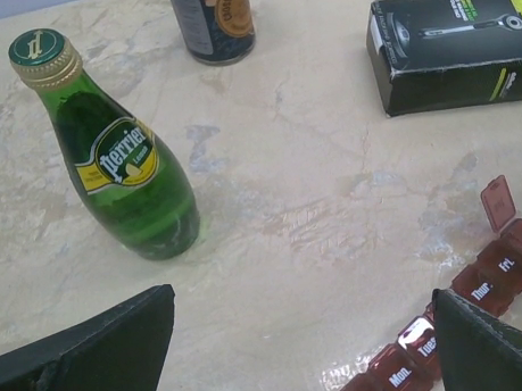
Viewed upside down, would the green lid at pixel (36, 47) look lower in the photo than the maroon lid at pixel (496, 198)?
Yes
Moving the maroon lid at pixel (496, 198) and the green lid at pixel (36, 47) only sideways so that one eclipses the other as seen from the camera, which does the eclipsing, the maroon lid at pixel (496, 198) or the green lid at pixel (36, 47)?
The green lid
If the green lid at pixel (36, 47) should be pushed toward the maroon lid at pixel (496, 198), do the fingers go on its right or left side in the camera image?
Left
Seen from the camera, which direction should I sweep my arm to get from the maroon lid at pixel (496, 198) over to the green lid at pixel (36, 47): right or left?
Left
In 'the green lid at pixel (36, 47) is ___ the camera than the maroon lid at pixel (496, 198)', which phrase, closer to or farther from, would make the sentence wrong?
Farther from
